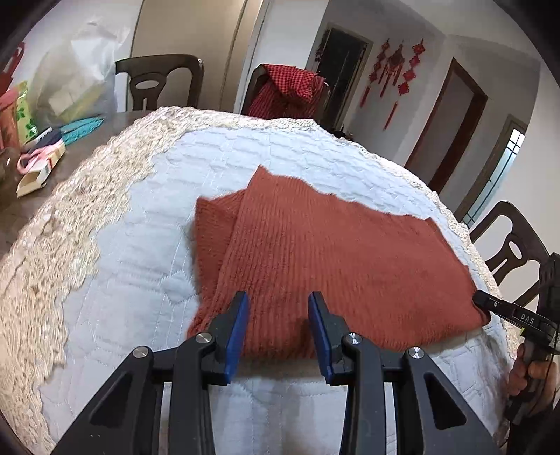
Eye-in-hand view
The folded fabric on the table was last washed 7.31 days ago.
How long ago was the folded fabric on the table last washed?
It was last washed 7.31 days ago.
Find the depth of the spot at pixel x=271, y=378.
Close to 0.112 m.
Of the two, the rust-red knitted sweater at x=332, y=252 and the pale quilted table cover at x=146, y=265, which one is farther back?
Looks like the rust-red knitted sweater.
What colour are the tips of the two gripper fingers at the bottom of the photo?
Blue
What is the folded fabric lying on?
A table with a pale, lace-edged cover
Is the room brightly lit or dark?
Brightly lit
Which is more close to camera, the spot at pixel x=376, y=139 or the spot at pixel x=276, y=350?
That would be the spot at pixel x=276, y=350.
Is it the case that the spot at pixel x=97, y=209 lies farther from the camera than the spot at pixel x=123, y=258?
yes
